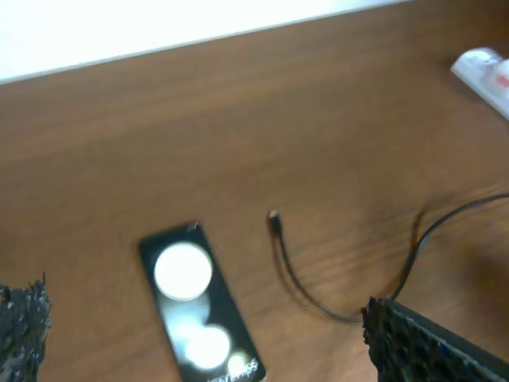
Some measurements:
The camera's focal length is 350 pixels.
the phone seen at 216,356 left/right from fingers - 0.3 centimeters to the right
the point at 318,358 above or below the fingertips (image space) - below
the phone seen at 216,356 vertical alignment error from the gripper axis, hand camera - 19.1 centimeters down
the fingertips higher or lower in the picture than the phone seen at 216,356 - higher
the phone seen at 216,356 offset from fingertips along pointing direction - 13.7 centimeters
